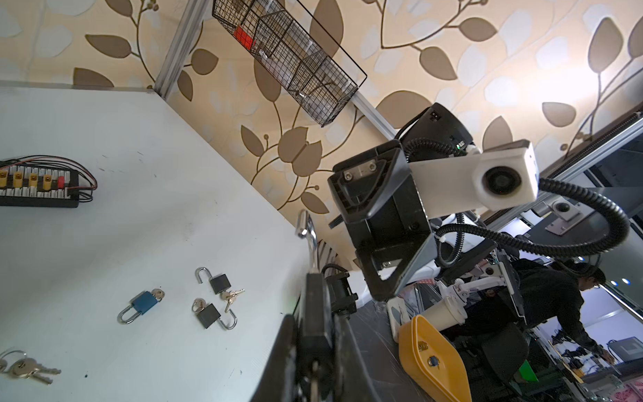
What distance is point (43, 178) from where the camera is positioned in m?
0.347

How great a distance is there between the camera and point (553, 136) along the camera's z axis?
0.608 m

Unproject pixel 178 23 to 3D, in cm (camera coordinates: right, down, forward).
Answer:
(-42.1, -48.8, 66.5)

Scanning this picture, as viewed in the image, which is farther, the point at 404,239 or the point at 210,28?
the point at 210,28

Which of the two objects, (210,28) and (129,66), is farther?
(210,28)

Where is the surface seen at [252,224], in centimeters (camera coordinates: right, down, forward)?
(-19.5, 6.1, 64.7)

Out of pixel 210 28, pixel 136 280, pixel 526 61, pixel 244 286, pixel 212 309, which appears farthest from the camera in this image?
pixel 210 28

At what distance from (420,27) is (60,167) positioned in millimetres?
807

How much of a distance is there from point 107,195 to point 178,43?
0.516 meters

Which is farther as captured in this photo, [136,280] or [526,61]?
[526,61]

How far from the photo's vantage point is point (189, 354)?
0.362 meters

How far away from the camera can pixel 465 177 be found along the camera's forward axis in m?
0.181

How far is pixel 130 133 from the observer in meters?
0.552

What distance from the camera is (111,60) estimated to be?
580 millimetres

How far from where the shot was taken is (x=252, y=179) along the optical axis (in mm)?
834

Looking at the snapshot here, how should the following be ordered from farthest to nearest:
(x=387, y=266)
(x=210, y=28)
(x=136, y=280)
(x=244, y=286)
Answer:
(x=210, y=28)
(x=244, y=286)
(x=136, y=280)
(x=387, y=266)

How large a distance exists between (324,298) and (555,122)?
0.812 metres

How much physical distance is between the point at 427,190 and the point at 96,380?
43.6 cm

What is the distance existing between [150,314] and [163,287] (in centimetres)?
4.5

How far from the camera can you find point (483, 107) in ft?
2.023

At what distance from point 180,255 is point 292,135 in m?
0.464

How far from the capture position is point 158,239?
43.9 centimetres

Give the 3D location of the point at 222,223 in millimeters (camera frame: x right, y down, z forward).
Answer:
(-248, 54, 574)
